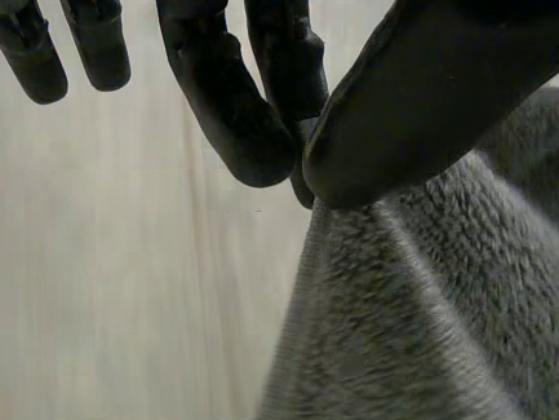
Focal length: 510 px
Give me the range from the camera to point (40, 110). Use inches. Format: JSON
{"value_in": 28.0}
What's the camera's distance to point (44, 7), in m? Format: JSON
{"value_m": 0.791}
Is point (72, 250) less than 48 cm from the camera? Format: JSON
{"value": false}
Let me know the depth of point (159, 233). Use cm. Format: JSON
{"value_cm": 68.1}
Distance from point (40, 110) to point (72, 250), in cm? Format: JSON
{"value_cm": 21.8}
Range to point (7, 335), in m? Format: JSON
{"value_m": 0.573}
